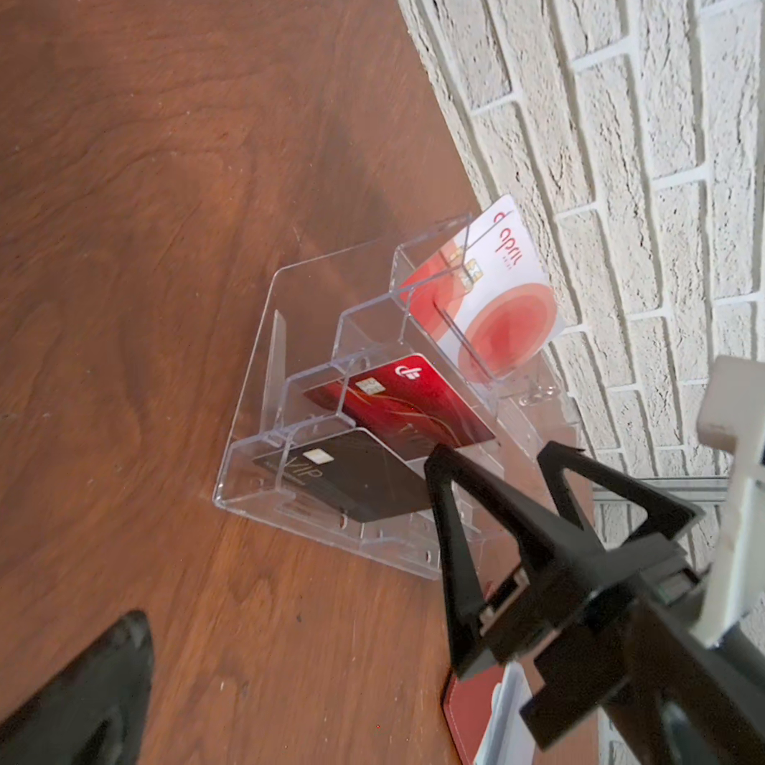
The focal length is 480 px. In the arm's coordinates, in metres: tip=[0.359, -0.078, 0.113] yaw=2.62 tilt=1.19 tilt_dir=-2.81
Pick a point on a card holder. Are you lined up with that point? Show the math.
Card holder: pixel (468, 714)
Going straight down, the gripper lands at: (90, 596)
Gap right in the image ~ 0.270 m
Gap up in the image ~ -0.100 m
Image right, in the arm's axes = (cos(yaw), sin(yaw)) = (cos(2.62), sin(2.62)) = (-0.867, 0.498)
Image up, in the arm's axes = (-sin(yaw), cos(yaw)) = (-0.498, -0.867)
Move = gap right * image right + gap up * image up = 0.270 * (-0.867, 0.498) + (-0.100) * (-0.498, -0.867) = (-0.184, 0.221) m
Goal = tip + move = (0.359, -0.078) + (-0.184, 0.221) = (0.175, 0.143) m
Length of the move = sqrt((-0.184)**2 + 0.221**2) = 0.288 m
Lined up (within 0.02 m)? 0.288 >= 0.02, so no
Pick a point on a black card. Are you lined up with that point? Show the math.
Black card: pixel (350, 479)
Going straight down, the gripper lands at: (90, 596)
Gap right in the image ~ 0.089 m
Gap up in the image ~ 0.036 m
Image right, in the arm's axes = (cos(yaw), sin(yaw)) = (cos(2.62), sin(2.62)) = (-0.867, 0.498)
Image up, in the arm's axes = (-sin(yaw), cos(yaw)) = (-0.498, -0.867)
Move = gap right * image right + gap up * image up = 0.089 * (-0.867, 0.498) + 0.036 * (-0.498, -0.867) = (-0.095, 0.013) m
Goal = tip + move = (0.359, -0.078) + (-0.095, 0.013) = (0.264, -0.065) m
Length of the move = sqrt((-0.095)**2 + 0.013**2) = 0.096 m
Lined up (within 0.02 m)? 0.096 >= 0.02, so no
